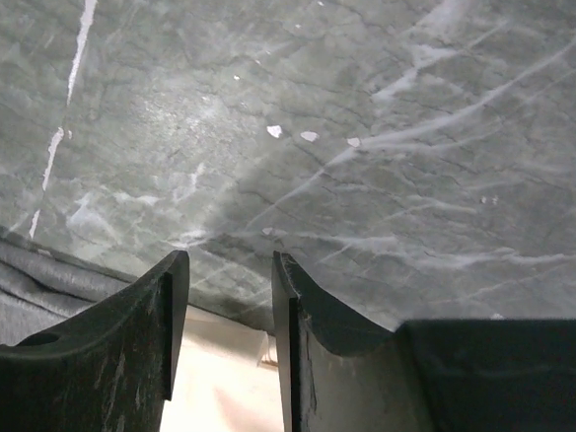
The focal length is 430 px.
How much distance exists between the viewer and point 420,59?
11.4 cm

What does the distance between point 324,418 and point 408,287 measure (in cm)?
8.8

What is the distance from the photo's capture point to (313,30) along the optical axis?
0.383ft

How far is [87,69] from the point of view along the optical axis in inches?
5.35

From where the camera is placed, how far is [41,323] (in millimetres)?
180

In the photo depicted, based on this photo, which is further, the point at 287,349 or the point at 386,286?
the point at 386,286

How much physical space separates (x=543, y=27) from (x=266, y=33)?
6.8 centimetres

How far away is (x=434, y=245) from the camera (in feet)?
0.451

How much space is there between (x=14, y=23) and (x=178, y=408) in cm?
16.6

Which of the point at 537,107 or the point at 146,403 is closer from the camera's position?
the point at 146,403

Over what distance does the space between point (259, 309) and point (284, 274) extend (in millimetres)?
51

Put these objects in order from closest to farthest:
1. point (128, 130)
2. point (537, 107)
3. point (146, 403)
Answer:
point (146, 403) → point (537, 107) → point (128, 130)

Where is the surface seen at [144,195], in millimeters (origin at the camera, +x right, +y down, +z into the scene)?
(-53, -7, 153)

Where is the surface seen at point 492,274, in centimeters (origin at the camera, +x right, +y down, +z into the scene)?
(6.2, 1.8, 13.8)

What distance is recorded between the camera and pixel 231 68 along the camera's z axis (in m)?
0.126

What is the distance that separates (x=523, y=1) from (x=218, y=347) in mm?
148

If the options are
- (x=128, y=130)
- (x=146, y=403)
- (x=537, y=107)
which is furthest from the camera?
(x=128, y=130)

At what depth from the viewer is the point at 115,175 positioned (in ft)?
0.500

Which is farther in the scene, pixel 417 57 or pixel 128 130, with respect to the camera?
pixel 128 130

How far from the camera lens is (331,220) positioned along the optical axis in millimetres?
141

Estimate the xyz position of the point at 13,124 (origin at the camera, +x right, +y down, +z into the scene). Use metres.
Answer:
(-0.105, -0.035, 0.153)

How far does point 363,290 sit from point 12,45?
14.8 cm

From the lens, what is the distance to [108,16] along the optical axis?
4.98 inches
